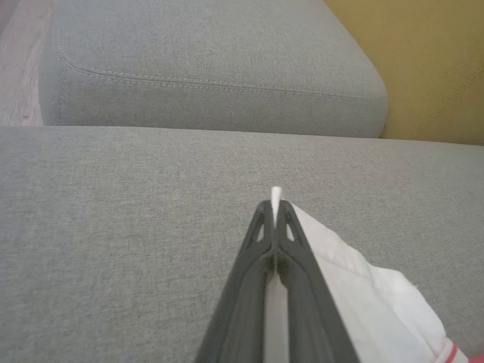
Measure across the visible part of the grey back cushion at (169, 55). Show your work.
True span ~ 50.9 cm
Edge pixels: (44, 50), (370, 63)
Span in pixels = sqrt((370 - 44)**2 + (63 - 50)**2) = 326 px
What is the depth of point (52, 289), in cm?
12.3
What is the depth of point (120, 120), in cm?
30.5
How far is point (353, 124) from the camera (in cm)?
45.3
